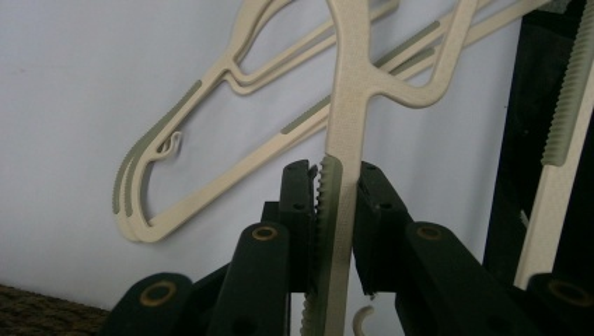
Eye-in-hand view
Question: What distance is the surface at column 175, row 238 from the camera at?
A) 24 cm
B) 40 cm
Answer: A

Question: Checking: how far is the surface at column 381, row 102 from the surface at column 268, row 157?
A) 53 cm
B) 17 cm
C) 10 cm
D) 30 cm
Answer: C

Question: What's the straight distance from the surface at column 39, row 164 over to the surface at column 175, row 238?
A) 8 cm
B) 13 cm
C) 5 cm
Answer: B

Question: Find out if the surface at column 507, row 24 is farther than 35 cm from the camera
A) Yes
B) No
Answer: B

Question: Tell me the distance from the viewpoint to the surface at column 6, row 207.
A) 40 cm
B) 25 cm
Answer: B

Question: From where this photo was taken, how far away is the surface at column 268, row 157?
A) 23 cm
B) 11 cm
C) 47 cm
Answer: A

